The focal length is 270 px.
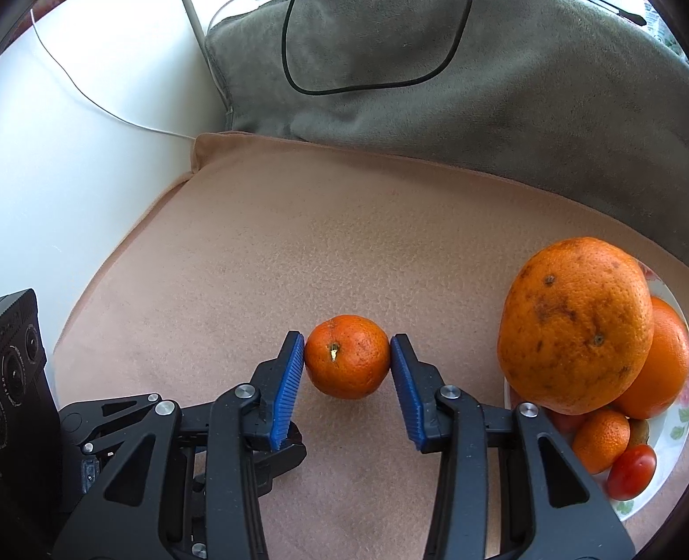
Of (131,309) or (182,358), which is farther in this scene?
(131,309)

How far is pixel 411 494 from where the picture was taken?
0.339ft

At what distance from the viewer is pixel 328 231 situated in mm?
215

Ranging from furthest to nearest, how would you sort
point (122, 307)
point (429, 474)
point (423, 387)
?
point (122, 307)
point (429, 474)
point (423, 387)

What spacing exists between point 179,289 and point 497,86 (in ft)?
0.989

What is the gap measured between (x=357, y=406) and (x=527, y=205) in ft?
0.639

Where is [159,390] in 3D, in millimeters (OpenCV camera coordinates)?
(-140, 85, 159)

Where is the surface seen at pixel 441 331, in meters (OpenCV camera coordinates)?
(0.058, 0.031, 0.152)

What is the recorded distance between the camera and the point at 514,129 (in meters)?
0.146

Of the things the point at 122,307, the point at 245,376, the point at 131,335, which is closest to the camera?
the point at 245,376

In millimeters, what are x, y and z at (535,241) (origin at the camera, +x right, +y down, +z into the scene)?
(145, -28, 167)

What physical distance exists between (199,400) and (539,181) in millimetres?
304

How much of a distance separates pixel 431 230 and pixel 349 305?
0.085 meters

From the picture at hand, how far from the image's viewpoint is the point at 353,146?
0.814 ft

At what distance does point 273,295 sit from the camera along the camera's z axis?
192 millimetres

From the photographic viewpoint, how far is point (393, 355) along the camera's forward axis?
11.3 centimetres

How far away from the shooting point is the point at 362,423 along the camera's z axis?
0.433 feet

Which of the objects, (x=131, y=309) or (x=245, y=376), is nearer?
(x=245, y=376)

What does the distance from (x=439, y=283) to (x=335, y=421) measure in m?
0.106

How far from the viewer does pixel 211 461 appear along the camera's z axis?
0.049 m

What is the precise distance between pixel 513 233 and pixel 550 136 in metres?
0.081

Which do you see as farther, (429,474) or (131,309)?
(131,309)

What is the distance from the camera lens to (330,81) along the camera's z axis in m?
0.203
